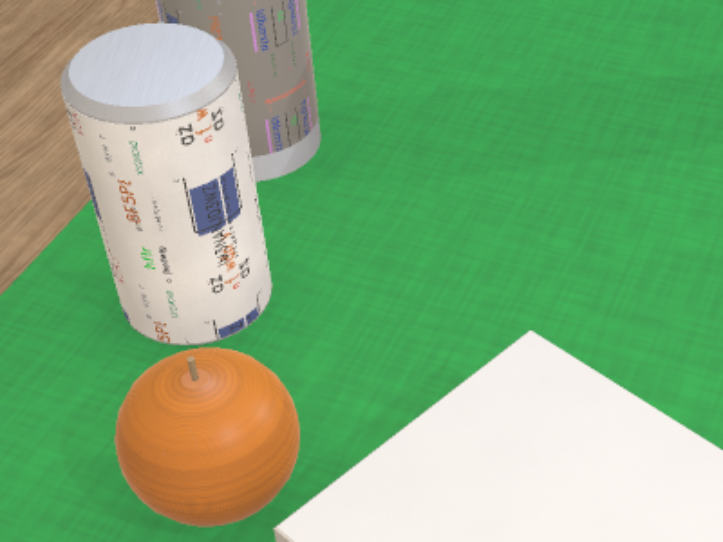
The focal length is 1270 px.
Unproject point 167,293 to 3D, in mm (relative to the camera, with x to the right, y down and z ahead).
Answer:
(-79, 10, 532)

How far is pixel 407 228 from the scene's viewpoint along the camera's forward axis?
60.8cm

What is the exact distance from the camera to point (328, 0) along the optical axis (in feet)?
2.530

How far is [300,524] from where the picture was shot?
0.406m

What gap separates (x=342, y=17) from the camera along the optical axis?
0.756 meters

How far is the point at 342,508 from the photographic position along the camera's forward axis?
16.15 inches

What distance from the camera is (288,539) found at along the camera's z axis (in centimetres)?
40.3

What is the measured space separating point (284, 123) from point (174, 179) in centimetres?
14.2

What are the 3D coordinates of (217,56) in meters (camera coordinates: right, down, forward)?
(-0.054, -0.081, 0.500)

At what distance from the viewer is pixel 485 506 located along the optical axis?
16.00 inches

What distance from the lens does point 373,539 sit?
1.312 feet

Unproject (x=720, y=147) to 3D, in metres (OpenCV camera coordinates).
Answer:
(0.183, -0.064, 0.642)

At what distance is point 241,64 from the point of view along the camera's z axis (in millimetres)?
599
